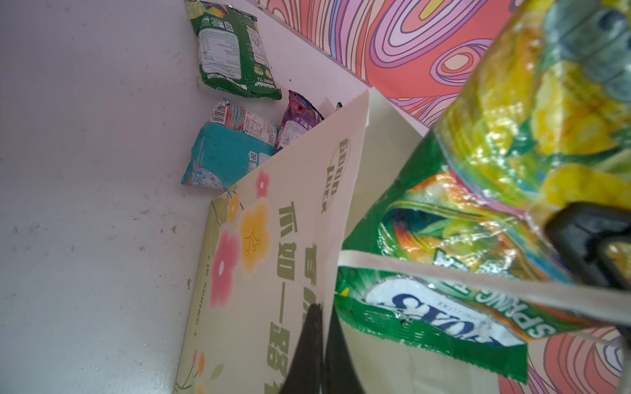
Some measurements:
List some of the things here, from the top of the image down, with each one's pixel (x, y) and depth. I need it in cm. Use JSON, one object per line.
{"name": "purple snack packet", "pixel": [300, 116], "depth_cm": 37.2}
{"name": "blue snack packet", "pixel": [221, 155], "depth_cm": 27.8}

